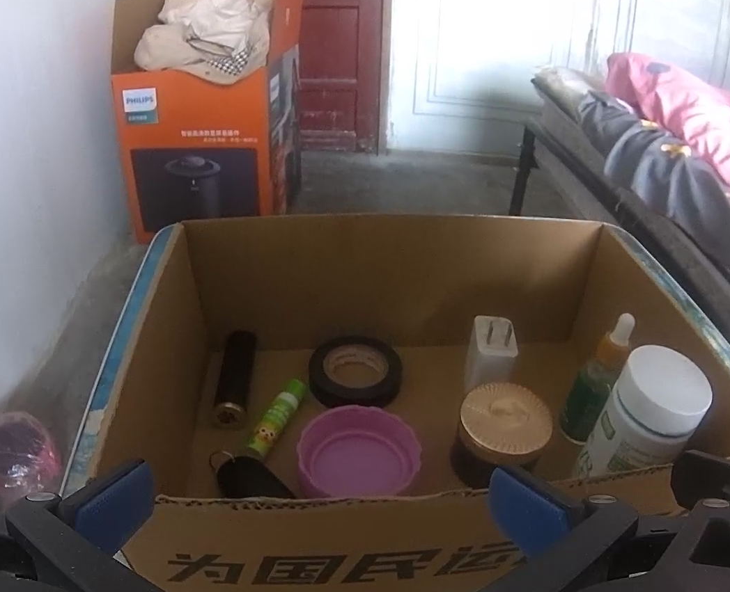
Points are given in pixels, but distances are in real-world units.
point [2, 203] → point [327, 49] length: 134.0cm
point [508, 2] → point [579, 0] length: 30.0cm
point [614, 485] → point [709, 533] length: 11.1cm
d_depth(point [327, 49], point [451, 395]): 145.0cm
